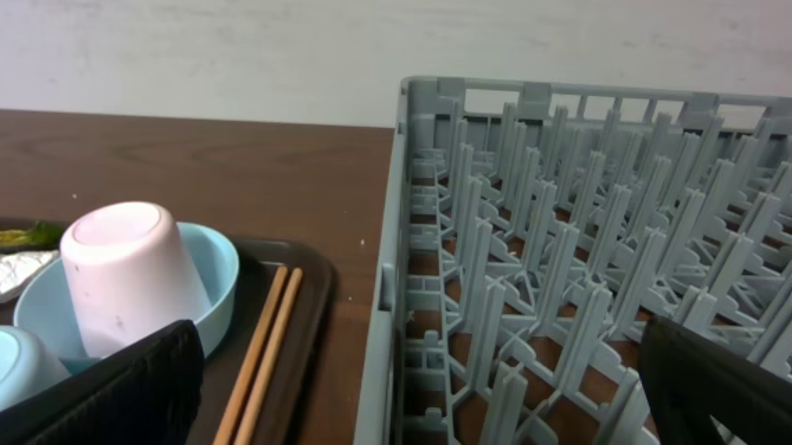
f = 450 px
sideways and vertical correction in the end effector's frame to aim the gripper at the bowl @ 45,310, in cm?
22.0cm to the left and 10.4cm down
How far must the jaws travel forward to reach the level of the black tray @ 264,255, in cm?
24.1cm
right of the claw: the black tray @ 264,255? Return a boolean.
false
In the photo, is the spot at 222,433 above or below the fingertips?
below
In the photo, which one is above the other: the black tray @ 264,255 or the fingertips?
the black tray @ 264,255
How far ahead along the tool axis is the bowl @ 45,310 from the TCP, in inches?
5.5in
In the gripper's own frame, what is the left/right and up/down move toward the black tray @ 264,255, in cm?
12.0cm to the left and 12.8cm down
